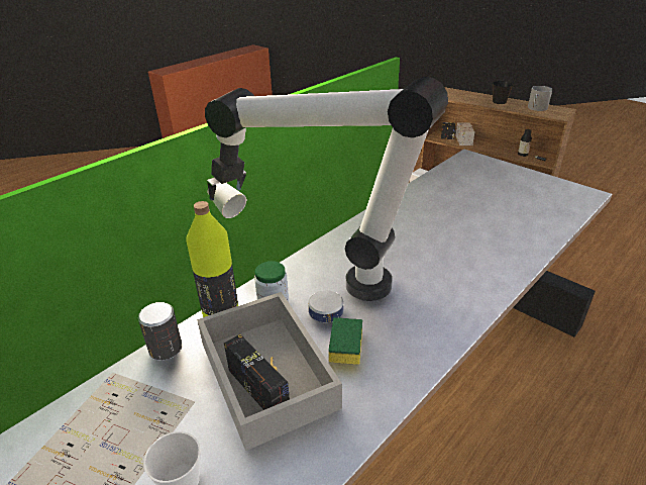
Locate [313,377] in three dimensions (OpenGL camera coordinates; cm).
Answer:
(-2.0, -28.2, -104.6)

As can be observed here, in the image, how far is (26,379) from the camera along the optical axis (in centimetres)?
133.0

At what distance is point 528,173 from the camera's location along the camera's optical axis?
1.784 metres

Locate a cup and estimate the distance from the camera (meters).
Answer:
(232, 204), 1.399 meters

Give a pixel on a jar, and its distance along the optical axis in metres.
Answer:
(271,279), 1.166 metres

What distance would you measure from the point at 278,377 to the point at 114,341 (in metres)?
0.775

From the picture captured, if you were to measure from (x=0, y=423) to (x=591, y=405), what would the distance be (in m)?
1.866

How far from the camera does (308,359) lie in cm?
106.6

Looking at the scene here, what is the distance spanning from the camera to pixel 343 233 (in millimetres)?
1492

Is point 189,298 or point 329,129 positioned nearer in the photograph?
point 189,298

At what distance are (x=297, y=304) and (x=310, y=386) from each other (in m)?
0.257

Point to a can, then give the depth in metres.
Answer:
(160, 330), 1.047 metres

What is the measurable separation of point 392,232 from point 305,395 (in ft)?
1.525

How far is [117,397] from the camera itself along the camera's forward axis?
3.341ft

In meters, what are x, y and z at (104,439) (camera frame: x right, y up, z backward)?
(-0.412, -0.370, -0.940)

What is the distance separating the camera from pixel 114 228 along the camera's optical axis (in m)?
1.352

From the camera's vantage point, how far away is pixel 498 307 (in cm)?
121.3

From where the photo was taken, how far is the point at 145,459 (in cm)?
82.2

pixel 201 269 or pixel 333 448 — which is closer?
pixel 333 448

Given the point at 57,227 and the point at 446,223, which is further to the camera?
the point at 446,223
